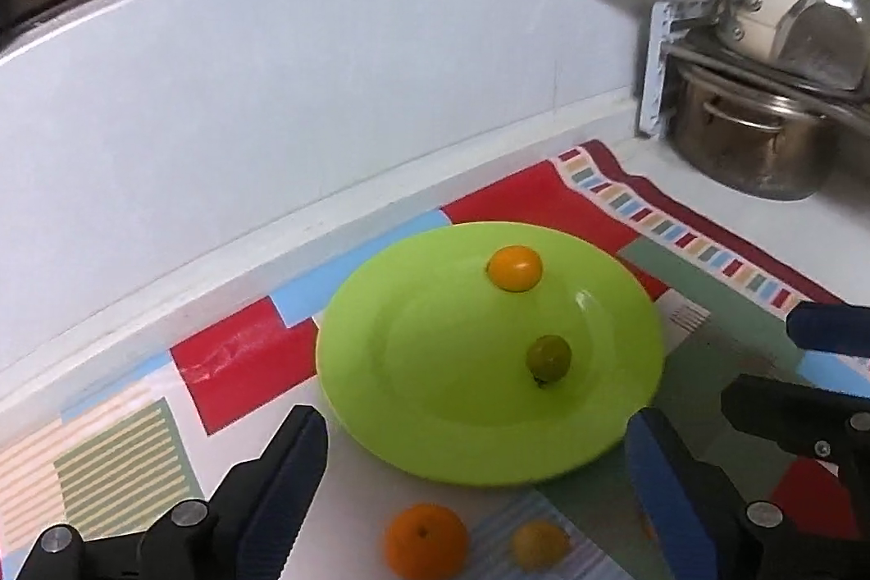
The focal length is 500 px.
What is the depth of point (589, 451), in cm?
24.6
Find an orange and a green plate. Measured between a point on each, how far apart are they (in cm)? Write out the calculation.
Orange: at (425, 545), depth ≈ 19.9 cm
Green plate: at (425, 376), depth ≈ 30.4 cm
Offset in the image plane ≈ 5.9 cm
Depth offset = 30.4 − 19.9 = 10.5 cm
Distance = √(offset in the image plane² + depth offset²) = √(5.9² + 10.5²) = 12.0 cm
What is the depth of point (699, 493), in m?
0.08
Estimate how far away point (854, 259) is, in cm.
38.1
